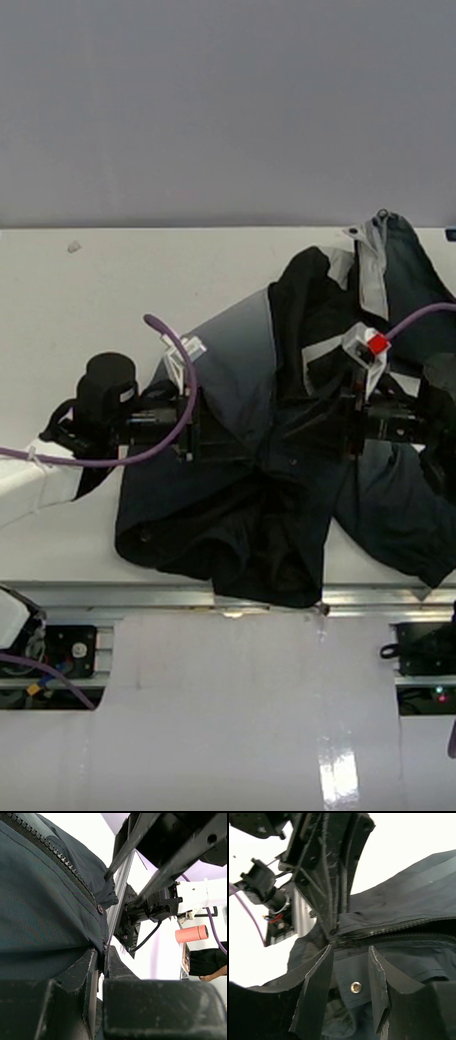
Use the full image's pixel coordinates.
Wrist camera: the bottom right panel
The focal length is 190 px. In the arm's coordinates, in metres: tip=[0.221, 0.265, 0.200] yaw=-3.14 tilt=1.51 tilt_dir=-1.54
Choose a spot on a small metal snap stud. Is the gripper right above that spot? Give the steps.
Small metal snap stud: pixel (356, 987)
Where the gripper would land: (399, 1003)
Error right in the image ≈ -0.016 m
Error up in the image ≈ -0.014 m (measured parallel to the ground, though from here the point appears above the landing spot)
Image right, in the arm's axes = (cos(yaw), sin(yaw)) = (cos(-3.14), sin(-3.14)) = (-1.000, -0.002)
Image up, in the arm's axes = (-sin(yaw), cos(yaw)) = (0.002, -1.000)
Move = error right × image right + error up × image up = -0.016 × (-1.000, -0.002) + (-0.014) × (0.002, -1.000) = (0.016, 0.014) m
Goal = tip + move = (0.221, 0.265) + (0.016, 0.014) = (0.237, 0.279) m
Distance to move = √(0.016² + 0.014²) = 0.021 m
Lined up (within 0.02 m)? 0.021 ≥ 0.02, so no
